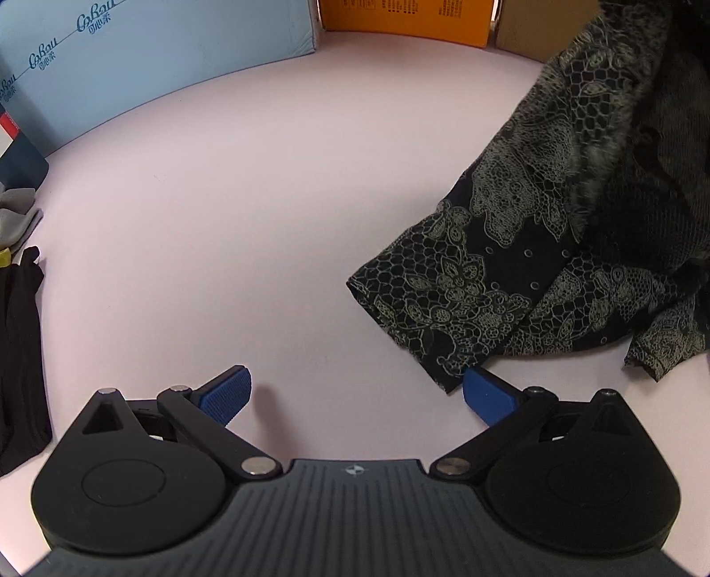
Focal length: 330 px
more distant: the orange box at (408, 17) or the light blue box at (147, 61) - The orange box.
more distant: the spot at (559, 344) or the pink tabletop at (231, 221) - The pink tabletop at (231, 221).
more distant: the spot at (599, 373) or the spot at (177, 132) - The spot at (177, 132).
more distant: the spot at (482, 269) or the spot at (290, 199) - The spot at (290, 199).
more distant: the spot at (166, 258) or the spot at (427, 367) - The spot at (166, 258).
